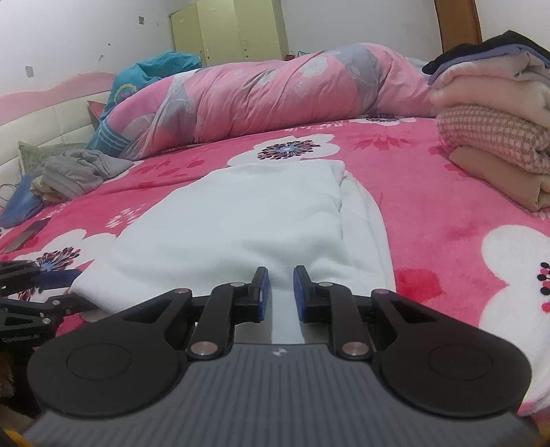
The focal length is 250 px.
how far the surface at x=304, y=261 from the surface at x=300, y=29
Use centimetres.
280.6 cm.

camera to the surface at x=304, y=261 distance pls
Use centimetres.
14.8 cm.

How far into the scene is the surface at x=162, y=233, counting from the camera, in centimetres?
20.6 cm.

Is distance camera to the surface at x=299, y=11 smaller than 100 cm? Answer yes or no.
No.

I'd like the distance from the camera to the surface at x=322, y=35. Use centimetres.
216.2 cm.

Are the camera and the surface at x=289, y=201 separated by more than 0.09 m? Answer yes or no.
Yes.

